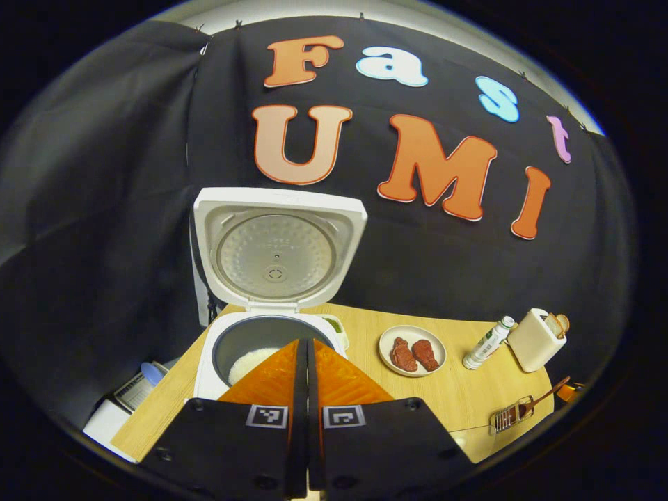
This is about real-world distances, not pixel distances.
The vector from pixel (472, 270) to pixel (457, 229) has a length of 0.192 meters.
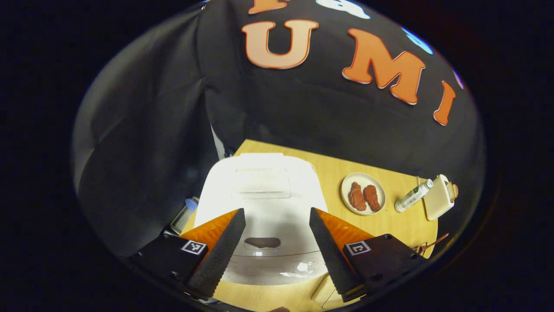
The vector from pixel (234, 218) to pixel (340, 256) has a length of 0.108 meters.
